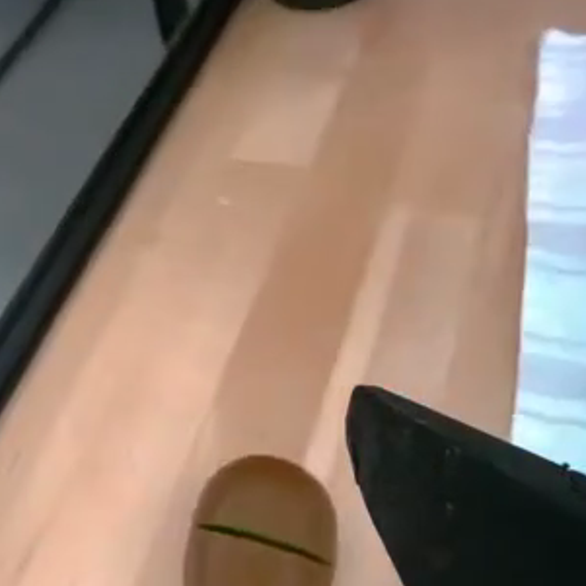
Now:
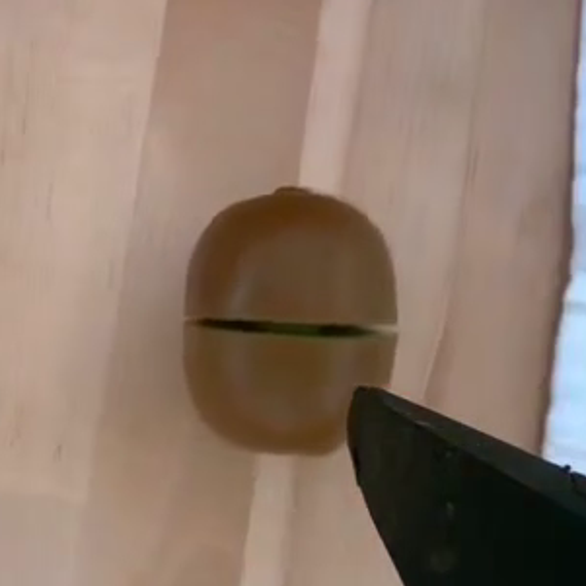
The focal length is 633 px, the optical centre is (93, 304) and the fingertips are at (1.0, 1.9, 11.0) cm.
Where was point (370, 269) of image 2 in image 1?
[317, 519]
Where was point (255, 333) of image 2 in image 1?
[232, 536]
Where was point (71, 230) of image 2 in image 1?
[142, 468]
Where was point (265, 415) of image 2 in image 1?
out of view
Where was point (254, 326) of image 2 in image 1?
[232, 531]
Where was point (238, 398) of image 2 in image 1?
out of view
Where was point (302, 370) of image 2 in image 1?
[262, 569]
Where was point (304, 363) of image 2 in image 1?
[262, 565]
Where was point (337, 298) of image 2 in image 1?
[292, 529]
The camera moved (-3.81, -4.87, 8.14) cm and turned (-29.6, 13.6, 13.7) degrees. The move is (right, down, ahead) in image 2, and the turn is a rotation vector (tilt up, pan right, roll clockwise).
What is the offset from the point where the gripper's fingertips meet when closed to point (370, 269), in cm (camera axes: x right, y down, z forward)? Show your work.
Match in image 1: (317, 519)
Lens distortion: small
Corrected for the turn = (317, 519) rotated by (29.6, -13.6, -13.7) degrees = (157, 144)
Parallax in x = 157 − 370 = -213 px
Pixels from centre = 157 − 93 = 64 px
Depth = (focal length × move right − pixels from centre × move ahead) / parallax = (633 × (-3.81) − 64 × 8.14) / (-213) = (-2411.73 − 520.96) / (-213) = -2932.69 / (-213) = 13.8 cm
Right of the camera = (x − centre x) × depth / focal length = (370 − 93) × 13.8 / 633 = 6.0 cm
Down from the camera = (y − centre y) × depth / focal length = (269 − 304) × 13.8 / 633 = -0.8 cm
Offset = (right, down, depth) − fingertips = (6.0, -0.8, 13.8) − (1.0, 1.9, 11.0) = (5.0, -2.7, 2.8) cm
Between the fingers? no
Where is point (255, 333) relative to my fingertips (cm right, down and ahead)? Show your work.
Match in image 1: (232, 536)
Lens distortion: small
Corrected for the turn = (232, 536) rotated by (29.6, -13.6, -13.7) degrees = (84, 179)
Parallax in x = 84 − 255 = -171 px
Pixels from centre = 84 − 93 = -9 px
Depth = (focal length × move right − pixels from centre × move ahead) / parallax = (633 × (-3.81) − (-9) × 8.14) / (-171) = (-2411.73 − (-73.26)) / (-171) = -2338.47 / (-171) = 13.7 cm
Right of the camera = (x − centre x) × depth / focal length = (255 − 93) × 13.7 / 633 = 3.5 cm
Down from the camera = (y − centre y) × depth / focal length = (333 − 304) × 13.7 / 633 = 0.6 cm
Offset = (right, down, depth) − fingertips = (3.5, 0.6, 13.7) − (1.0, 1.9, 11.0) = (2.5, -1.3, 2.7) cm
Between the fingers? no
